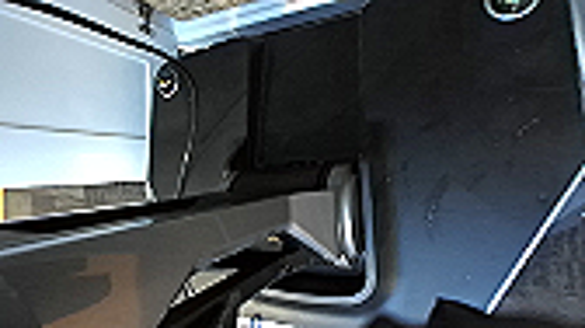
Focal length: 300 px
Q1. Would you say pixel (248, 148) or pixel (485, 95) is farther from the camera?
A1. pixel (248, 148)

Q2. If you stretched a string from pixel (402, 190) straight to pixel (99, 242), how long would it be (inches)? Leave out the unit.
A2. 13.7

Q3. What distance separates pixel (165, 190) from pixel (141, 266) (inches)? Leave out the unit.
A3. 18.4

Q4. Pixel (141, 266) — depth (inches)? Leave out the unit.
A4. 5.2

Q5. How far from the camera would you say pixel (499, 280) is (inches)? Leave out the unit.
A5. 12.9

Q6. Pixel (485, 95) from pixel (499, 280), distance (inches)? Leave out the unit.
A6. 8.3

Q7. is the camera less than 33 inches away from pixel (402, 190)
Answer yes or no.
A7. yes

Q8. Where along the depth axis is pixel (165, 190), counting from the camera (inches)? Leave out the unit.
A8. 22.5

